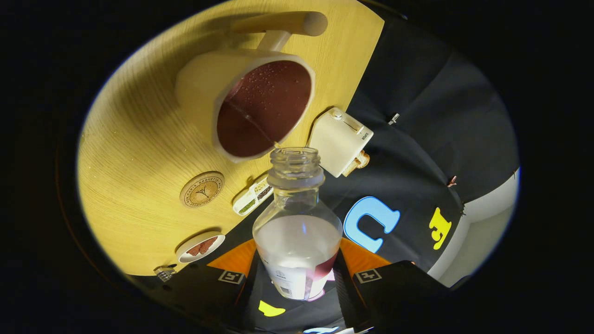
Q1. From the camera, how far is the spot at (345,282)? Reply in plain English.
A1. The spot at (345,282) sits 2.6 in from the camera.

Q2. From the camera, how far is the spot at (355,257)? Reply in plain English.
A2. The spot at (355,257) sits 3.6 in from the camera.

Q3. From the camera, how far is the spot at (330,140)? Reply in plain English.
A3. The spot at (330,140) sits 16.1 in from the camera.

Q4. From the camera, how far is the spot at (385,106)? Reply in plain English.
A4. The spot at (385,106) sits 33.5 in from the camera.

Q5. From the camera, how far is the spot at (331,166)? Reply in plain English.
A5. The spot at (331,166) sits 19.9 in from the camera.

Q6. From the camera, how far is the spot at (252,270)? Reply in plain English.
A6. The spot at (252,270) sits 3.1 in from the camera.

